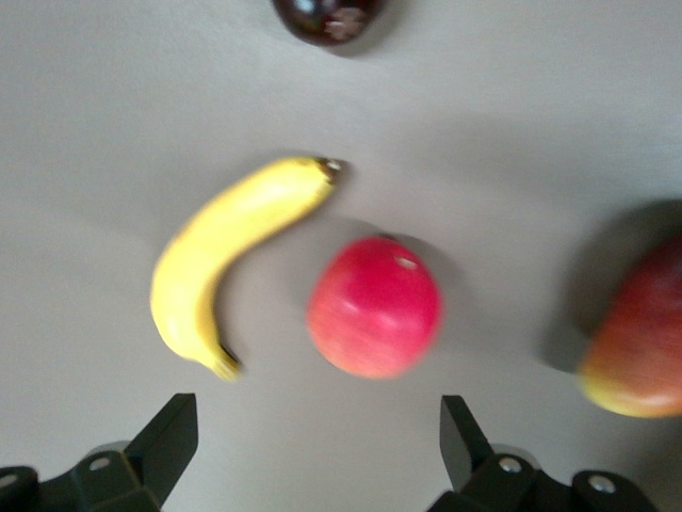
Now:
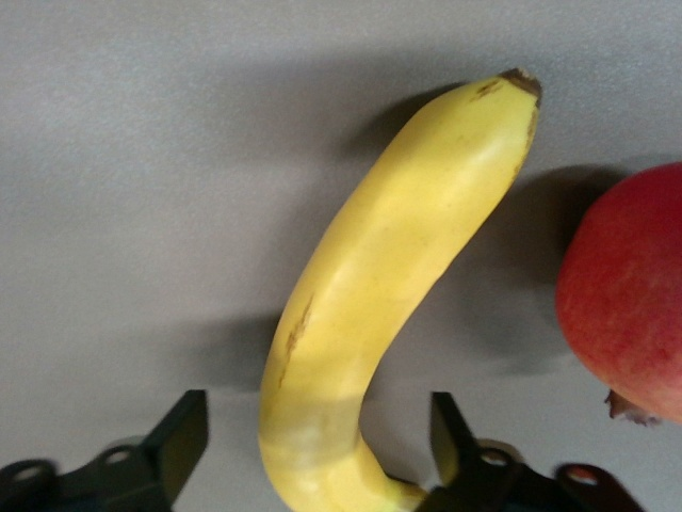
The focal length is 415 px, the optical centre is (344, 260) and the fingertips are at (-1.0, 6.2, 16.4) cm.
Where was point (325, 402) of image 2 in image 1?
[186, 275]
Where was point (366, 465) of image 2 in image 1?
[203, 324]
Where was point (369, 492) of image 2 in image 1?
[199, 339]
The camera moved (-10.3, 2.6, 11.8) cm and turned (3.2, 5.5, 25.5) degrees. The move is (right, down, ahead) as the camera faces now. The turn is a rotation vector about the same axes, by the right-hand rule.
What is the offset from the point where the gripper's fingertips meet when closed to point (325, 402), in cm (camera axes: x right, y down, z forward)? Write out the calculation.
In image 1: (186, 275)
Lens distortion: small
Corrected for the turn = (186, 275) rotated by (-3.2, -5.5, -25.5) degrees = (167, 378)
Disparity in x = 167 - 325 = -158 px
Pixels from centre = 167 - 344 = -177 px
Depth = (focal length * move right - pixels from centre * move ahead) / disparity = (415 * (-10.3) - (-177) * 11.8) / (-158) = (-4274.5 - (-2088.6)) / (-158) = -2185.9 / (-158) = 13.8 cm
Right of the camera = (x - centre x) * depth / focal length = (325 - 344) * 13.8 / 415 = -0.6 cm
Down from the camera = (y - centre y) * depth / focal length = (402 - 260) * 13.8 / 415 = 4.7 cm
From the fingertips = (right, down, depth) - fingertips = (-0.6, 4.7, 13.8) - (-1.0, 6.2, 16.4) = (0.4, -1.5, -2.6) cm
If I closed now, would that point be between the fingertips? maybe
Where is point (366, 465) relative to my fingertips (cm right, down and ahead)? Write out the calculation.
In image 1: (203, 324)
Lens distortion: small
Corrected for the turn = (203, 324) rotated by (-3.2, -5.5, -25.5) degrees = (205, 416)
Disparity in x = 205 - 366 = -161 px
Pixels from centre = 205 - 344 = -139 px
Depth = (focal length * move right - pixels from centre * move ahead) / disparity = (415 * (-10.3) - (-139) * 11.8) / (-161) = (-4274.5 - (-1640.2)) / (-161) = -2634.3 / (-161) = 16.4 cm
Right of the camera = (x - centre x) * depth / focal length = (366 - 344) * 16.4 / 415 = 0.9 cm
Down from the camera = (y - centre y) * depth / focal length = (465 - 260) * 16.4 / 415 = 8.1 cm
From the fingertips = (right, down, depth) - fingertips = (0.9, 8.1, 16.4) - (-1.0, 6.2, 16.4) = (1.9, 1.9, 0.0) cm
If I closed now, would that point be between the fingertips? no
